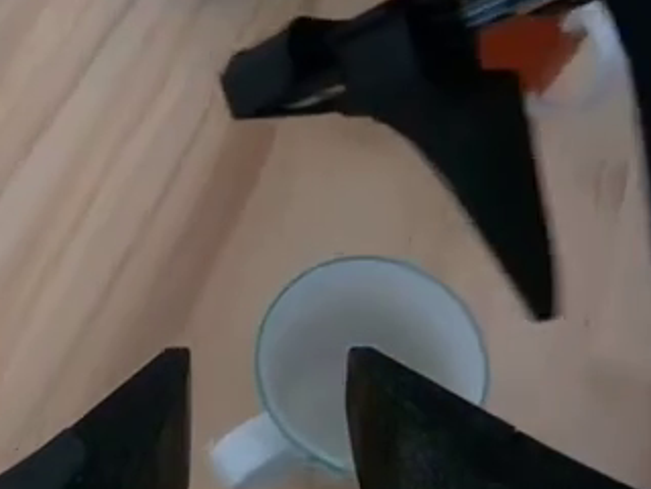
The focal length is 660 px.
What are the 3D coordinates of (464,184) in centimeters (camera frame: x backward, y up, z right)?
(-18.5, 1.6, 3.6)

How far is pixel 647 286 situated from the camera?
0.399 m

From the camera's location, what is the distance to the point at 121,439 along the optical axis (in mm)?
69

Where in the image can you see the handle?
(245,453)

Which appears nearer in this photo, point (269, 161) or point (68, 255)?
point (68, 255)

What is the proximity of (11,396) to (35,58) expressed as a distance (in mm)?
247

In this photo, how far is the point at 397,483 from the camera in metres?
0.085

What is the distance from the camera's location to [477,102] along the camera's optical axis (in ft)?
0.608

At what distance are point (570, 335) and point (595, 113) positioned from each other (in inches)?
6.29

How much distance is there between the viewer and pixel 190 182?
0.406m

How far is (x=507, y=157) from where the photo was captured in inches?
7.49

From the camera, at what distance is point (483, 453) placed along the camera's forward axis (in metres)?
0.072

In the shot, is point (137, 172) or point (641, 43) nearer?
point (641, 43)

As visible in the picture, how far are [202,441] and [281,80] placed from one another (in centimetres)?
20.7

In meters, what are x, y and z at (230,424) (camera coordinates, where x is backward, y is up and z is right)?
(-0.336, -0.094, -0.050)

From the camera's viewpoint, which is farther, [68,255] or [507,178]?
[68,255]

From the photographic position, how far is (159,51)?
18.04 inches
